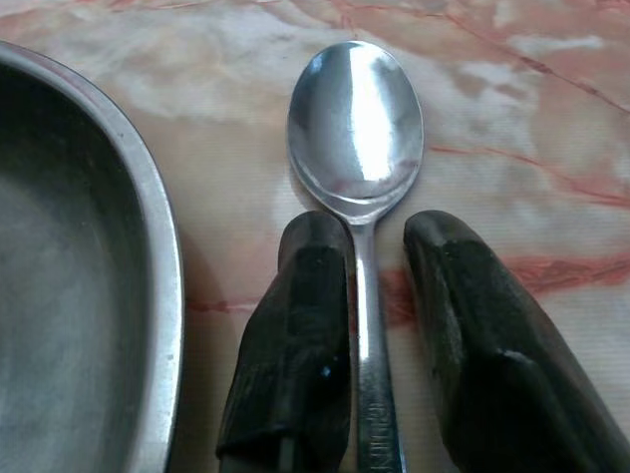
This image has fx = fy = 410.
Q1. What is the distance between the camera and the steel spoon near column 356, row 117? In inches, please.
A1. 4.5 inches

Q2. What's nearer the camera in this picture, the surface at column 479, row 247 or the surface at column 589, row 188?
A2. the surface at column 479, row 247

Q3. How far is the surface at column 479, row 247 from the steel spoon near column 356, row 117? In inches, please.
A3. 2.3 inches

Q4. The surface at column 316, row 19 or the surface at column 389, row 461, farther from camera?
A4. the surface at column 316, row 19

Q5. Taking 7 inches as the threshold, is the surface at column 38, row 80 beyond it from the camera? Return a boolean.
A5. false

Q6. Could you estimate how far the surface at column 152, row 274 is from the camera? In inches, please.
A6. 2.7 inches

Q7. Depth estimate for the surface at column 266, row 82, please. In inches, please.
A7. 5.9 inches

